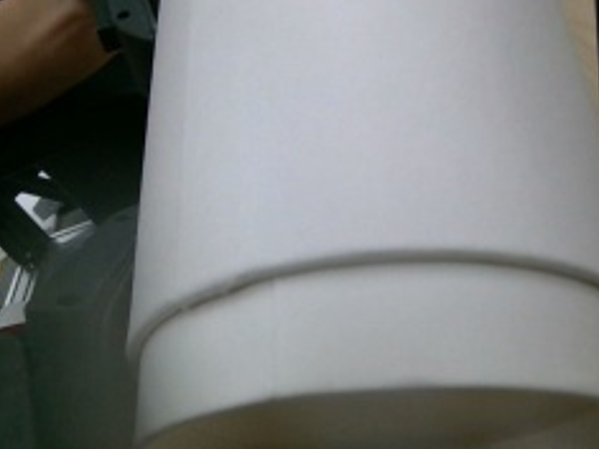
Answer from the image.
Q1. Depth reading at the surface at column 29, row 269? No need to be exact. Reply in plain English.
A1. Somewhere near 148 centimetres.

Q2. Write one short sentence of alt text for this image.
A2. A close-up of a smooth white cylinder with a ridge near its lower end, against a dark, blurry background.

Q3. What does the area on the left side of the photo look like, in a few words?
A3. Dark and blurry, with some bright patches

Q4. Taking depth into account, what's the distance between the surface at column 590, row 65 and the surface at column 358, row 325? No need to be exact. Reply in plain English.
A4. The distance is about 34 centimetres.

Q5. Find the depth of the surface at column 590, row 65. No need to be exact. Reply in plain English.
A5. Approximately 33 centimetres.

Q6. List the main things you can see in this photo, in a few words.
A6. White cylindrical object, dark background, blurry brownish shape

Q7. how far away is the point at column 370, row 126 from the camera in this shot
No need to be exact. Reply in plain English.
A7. 5 centimetres from the camera.

